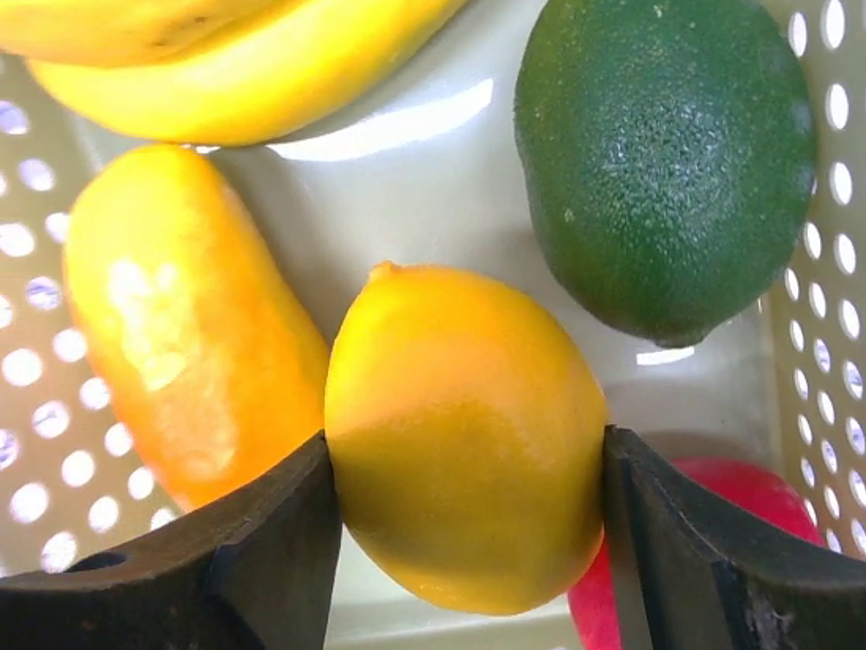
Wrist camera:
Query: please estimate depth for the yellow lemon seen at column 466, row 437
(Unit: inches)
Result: 4.6 inches
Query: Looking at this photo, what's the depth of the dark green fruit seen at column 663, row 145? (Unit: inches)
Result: 4.5 inches
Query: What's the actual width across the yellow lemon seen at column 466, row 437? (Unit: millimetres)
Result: 57 millimetres
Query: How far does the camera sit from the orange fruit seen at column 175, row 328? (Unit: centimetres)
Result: 15.1 centimetres
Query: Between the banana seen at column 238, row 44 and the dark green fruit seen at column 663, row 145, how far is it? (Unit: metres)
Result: 0.094 metres
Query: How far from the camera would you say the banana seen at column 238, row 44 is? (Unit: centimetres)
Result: 13.3 centimetres
